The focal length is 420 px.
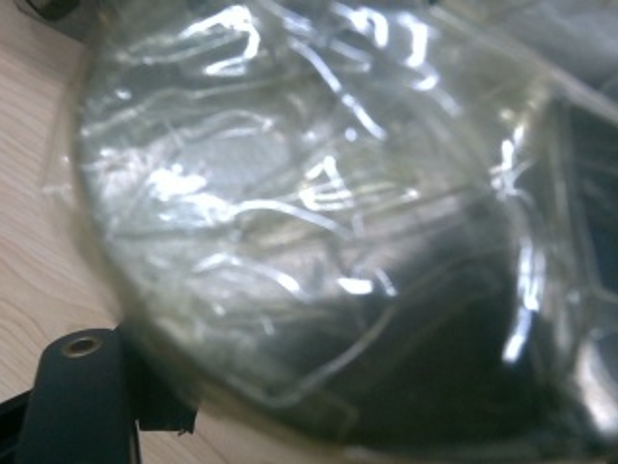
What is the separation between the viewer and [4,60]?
0.27 meters

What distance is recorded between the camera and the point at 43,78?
0.26 metres

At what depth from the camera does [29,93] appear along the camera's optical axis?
0.26 metres

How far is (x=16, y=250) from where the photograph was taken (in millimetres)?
206

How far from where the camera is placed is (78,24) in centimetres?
27.4

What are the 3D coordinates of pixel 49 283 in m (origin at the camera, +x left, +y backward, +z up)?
(0.122, -0.198, -0.024)

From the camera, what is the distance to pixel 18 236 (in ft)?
0.69

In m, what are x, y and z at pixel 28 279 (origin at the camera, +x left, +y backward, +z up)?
(0.133, -0.199, -0.022)

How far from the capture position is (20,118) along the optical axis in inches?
9.67

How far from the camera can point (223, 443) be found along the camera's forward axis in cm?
17.0

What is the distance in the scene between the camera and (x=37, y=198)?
220mm
